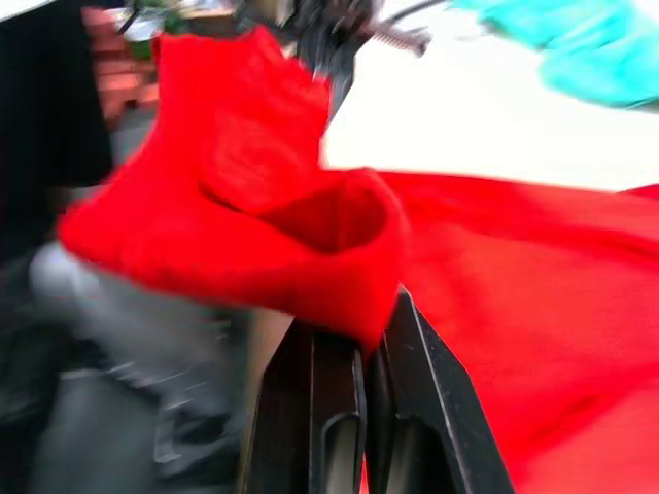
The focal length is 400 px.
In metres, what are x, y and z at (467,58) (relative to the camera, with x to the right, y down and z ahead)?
(0.152, -0.206, 0.446)

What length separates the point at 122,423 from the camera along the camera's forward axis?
0.74 metres

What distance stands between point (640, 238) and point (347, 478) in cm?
26.0

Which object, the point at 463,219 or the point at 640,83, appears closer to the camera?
the point at 463,219

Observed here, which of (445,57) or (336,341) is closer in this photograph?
(336,341)

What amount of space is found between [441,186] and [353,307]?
0.732 feet

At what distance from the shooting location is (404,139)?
320 millimetres

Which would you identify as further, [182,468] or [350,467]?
[182,468]

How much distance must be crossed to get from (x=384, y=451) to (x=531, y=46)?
1.813ft

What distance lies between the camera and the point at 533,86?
1.338ft

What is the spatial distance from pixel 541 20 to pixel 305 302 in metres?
0.56

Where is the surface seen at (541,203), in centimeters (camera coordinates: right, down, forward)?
(13.8, -2.7, 26.4)

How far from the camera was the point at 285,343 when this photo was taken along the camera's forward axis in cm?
6.7

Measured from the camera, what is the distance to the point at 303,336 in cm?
6.6

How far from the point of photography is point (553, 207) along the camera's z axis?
10.22 inches

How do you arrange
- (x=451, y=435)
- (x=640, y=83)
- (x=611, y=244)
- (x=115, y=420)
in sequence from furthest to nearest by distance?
(x=115, y=420)
(x=640, y=83)
(x=611, y=244)
(x=451, y=435)

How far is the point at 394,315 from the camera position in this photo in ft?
0.22

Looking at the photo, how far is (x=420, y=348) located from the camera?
6.4 cm

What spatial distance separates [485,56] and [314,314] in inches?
18.90

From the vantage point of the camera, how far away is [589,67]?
397 millimetres

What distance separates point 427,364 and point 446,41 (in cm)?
50.0

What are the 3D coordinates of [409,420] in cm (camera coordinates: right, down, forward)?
(1.1, 2.5, 5.8)

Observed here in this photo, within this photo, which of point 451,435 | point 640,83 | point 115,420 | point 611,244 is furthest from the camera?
point 115,420
